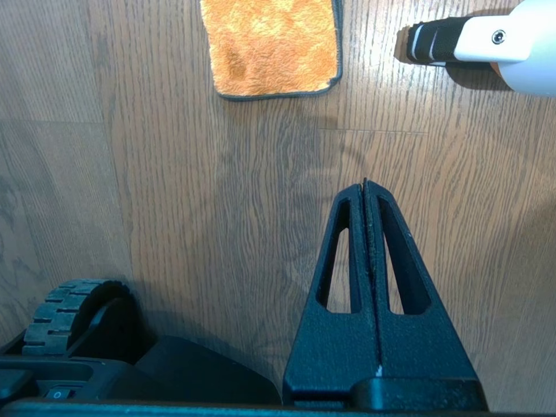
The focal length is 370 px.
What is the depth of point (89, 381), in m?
0.332
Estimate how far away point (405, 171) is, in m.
0.441
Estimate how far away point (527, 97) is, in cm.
41.0
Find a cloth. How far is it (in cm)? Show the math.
Pixel: (273, 46)
Opposite edges: (209, 50), (340, 50)
Size in the image = 340 - 209 = 131 px
Real size ≈ 14.1 cm
Distance from the camera = focal length * real size / size in the image = 370 * 14.1 / 131 = 39.8 cm
